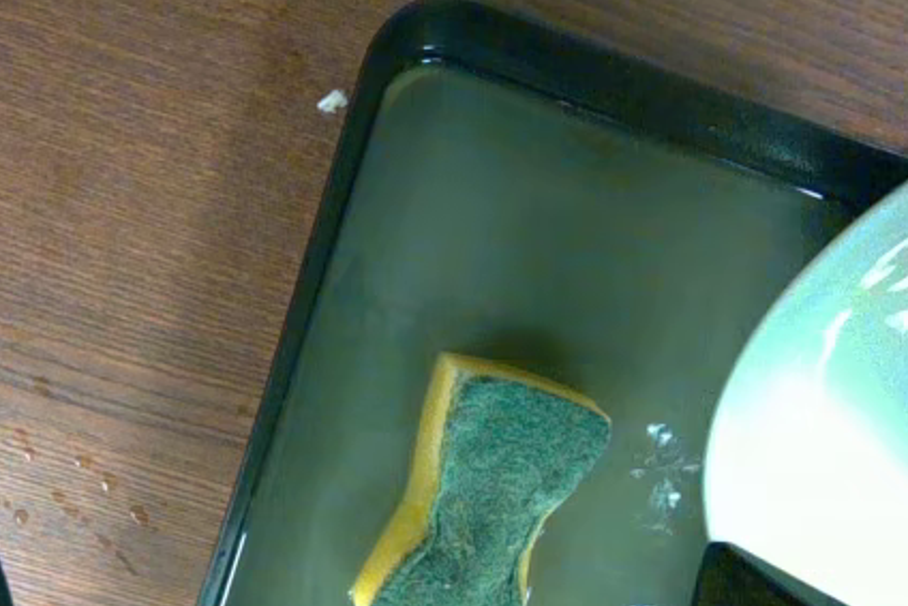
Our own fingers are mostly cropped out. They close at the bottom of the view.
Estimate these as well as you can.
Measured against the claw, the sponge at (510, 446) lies right.
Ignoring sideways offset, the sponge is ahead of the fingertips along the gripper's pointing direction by four inches.
